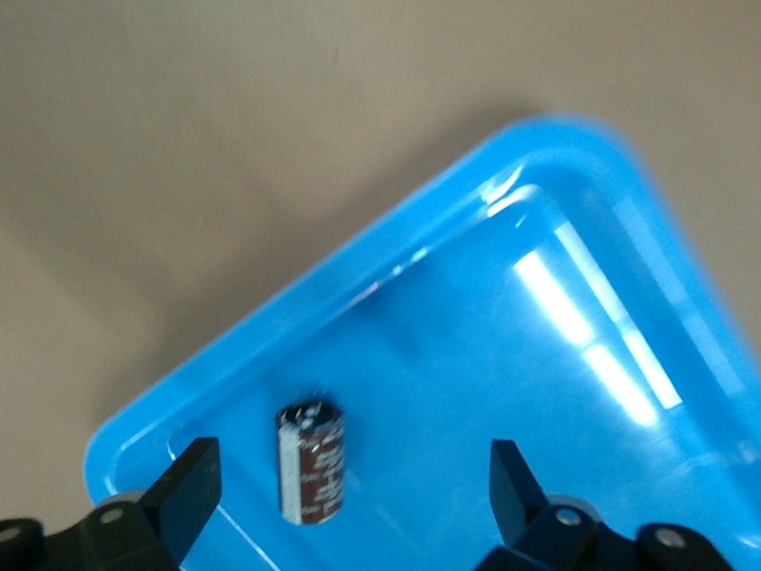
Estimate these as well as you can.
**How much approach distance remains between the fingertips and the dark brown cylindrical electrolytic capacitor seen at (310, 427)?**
3.8 cm

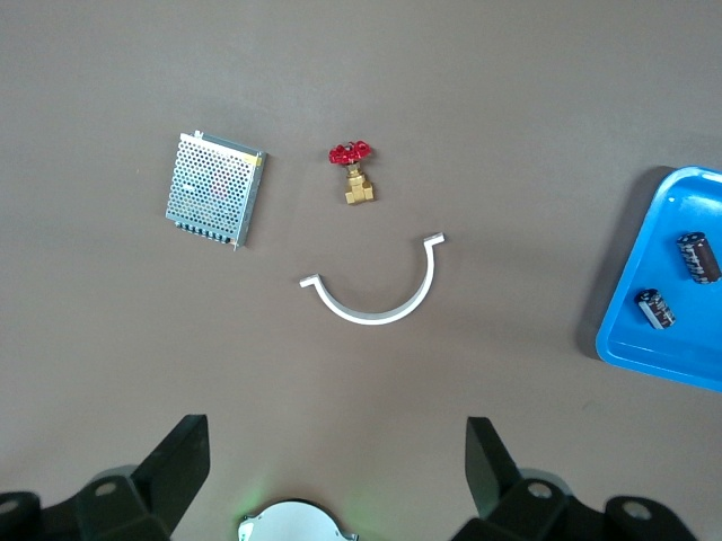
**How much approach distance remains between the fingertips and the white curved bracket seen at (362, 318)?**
43.2 cm

